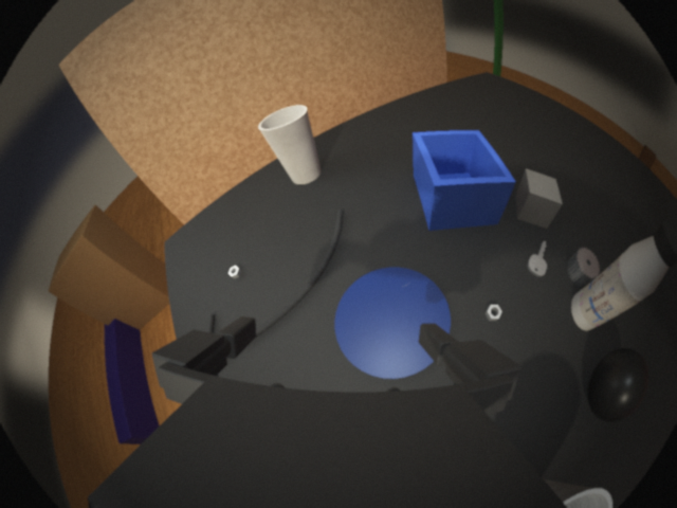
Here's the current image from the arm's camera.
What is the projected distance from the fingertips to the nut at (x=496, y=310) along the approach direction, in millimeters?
38mm in the pointing direction.
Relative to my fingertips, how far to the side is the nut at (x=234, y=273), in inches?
Approximately 5in left.
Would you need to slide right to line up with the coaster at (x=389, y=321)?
yes
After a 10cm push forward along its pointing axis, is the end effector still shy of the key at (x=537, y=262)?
no
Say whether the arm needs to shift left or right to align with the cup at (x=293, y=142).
Should be left.
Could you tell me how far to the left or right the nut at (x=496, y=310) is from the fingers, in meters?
Roughly 0.14m right.
